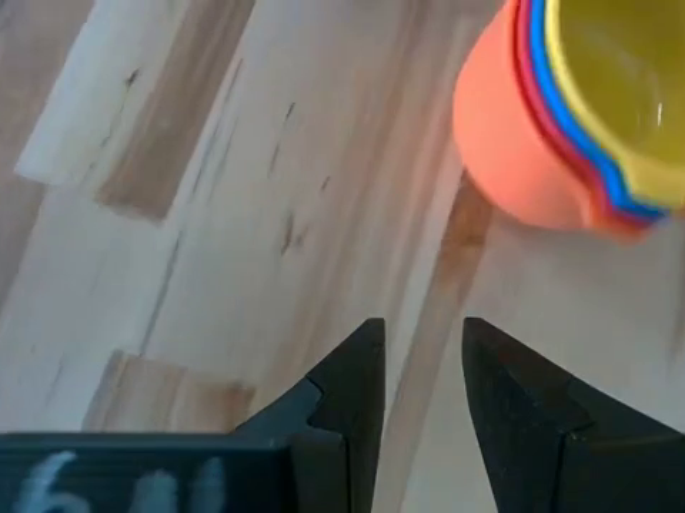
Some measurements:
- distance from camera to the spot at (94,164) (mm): 149
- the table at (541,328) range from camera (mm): 164
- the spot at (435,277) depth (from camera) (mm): 161
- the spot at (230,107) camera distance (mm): 157
